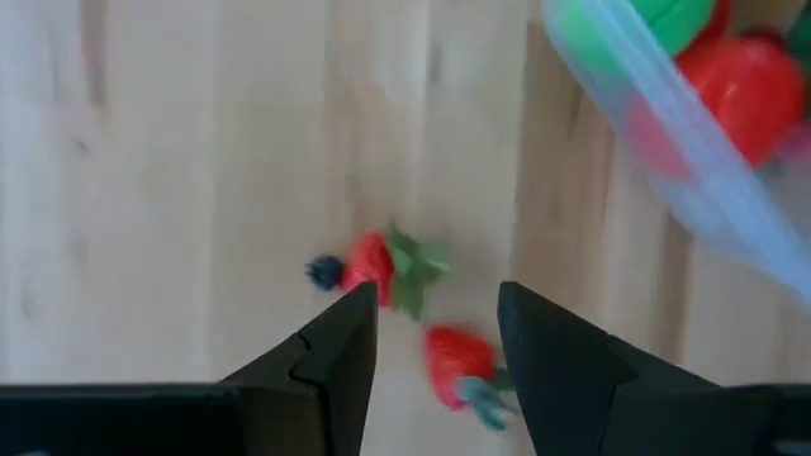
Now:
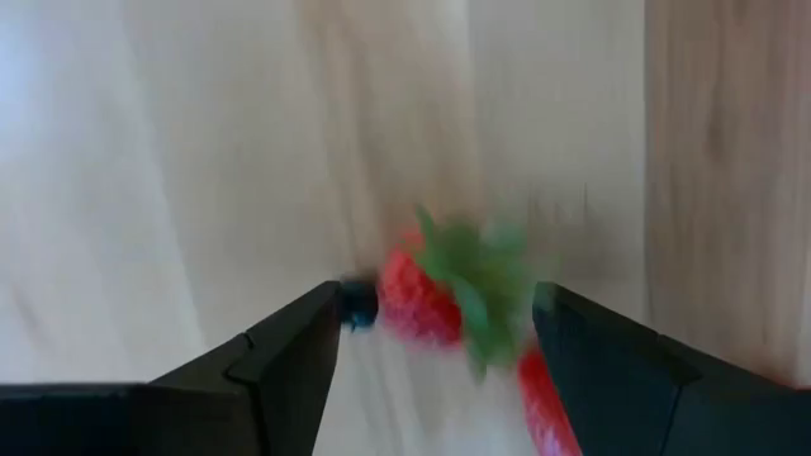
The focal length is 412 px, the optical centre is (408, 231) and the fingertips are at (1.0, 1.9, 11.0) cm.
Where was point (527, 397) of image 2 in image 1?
[434, 356]
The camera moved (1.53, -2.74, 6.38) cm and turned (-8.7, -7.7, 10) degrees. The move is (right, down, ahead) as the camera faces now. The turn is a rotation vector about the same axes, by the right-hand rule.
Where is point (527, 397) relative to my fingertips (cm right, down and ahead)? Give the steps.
In image 1: (434, 356)
Lens distortion: small
Corrected for the turn = (434, 356) rotated by (8.7, 7.7, -10) degrees = (504, 281)
Disparity in y = 281 - 397 = -116 px
Pixels from centre = 281 - 231 = 50 px
Depth = (focal length * move down - pixels from centre * move ahead) / disparity = (412 * (-2.74) - 50 * 6.38) / (-116) = (-1128.88 - 319) / (-116) = -1447.88 / (-116) = 12.5 cm
Right of the camera = (x - centre x) * depth / focal length = (527 - 408) * 12.5 / 412 = 3.6 cm
Down from the camera = (y - centre y) * depth / focal length = (397 - 231) * 12.5 / 412 = 5.0 cm
From the fingertips = (right, down, depth) - fingertips = (3.6, 5.0, 12.5) - (1.0, 1.9, 11.0) = (2.6, 3.1, 1.5) cm
Between the fingers? no
